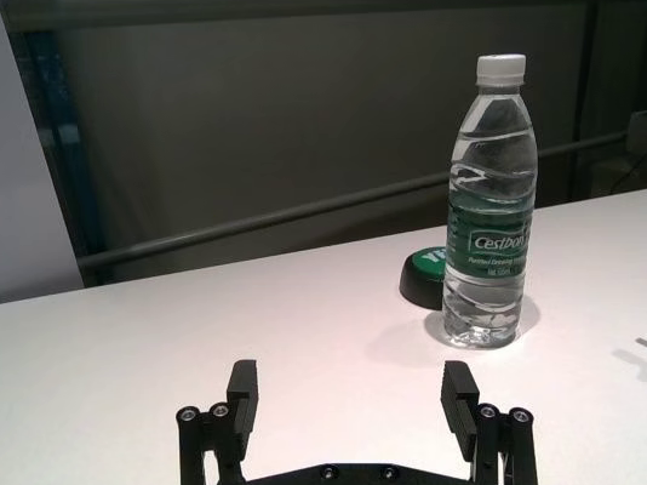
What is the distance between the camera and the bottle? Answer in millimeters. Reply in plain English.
The bottle sits about 358 mm away.
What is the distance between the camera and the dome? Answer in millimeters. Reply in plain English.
The dome sits about 470 mm away.
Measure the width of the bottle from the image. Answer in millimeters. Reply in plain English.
Roughly 64 mm.
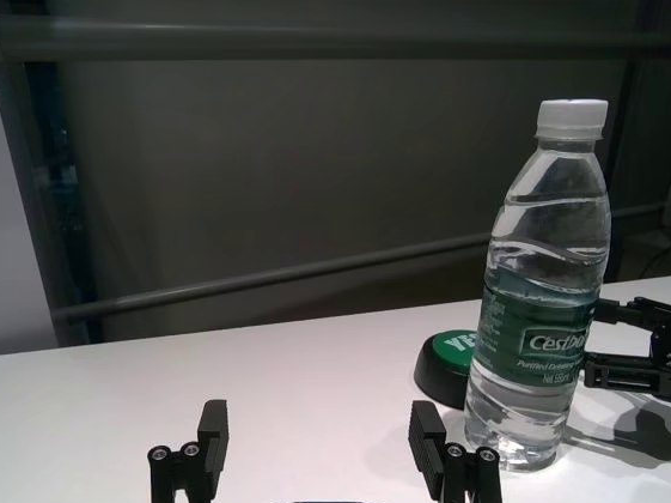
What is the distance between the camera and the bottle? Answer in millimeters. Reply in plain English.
The bottle sits about 278 mm away.
